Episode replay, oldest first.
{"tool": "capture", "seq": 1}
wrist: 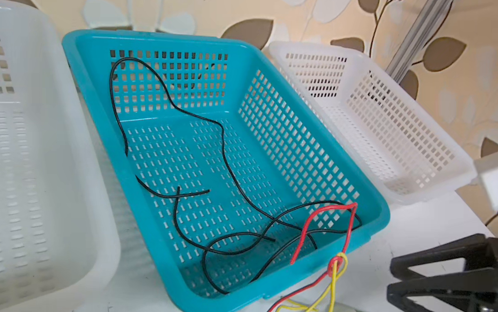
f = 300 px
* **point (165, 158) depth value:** 43.7 cm
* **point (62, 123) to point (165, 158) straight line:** 14.5 cm
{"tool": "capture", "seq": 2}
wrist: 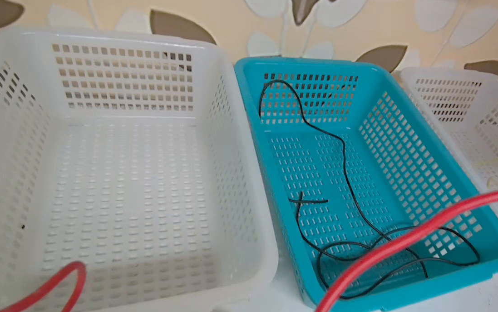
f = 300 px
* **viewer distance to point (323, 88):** 49.8 cm
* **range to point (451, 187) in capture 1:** 41.1 cm
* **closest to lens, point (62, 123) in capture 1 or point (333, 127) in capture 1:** point (62, 123) in capture 1
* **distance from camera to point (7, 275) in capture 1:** 28.8 cm
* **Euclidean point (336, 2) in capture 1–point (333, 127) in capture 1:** 29.8 cm
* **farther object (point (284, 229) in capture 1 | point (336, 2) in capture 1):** point (336, 2) in capture 1
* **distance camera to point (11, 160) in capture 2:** 35.3 cm
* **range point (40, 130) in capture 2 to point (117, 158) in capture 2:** 8.8 cm
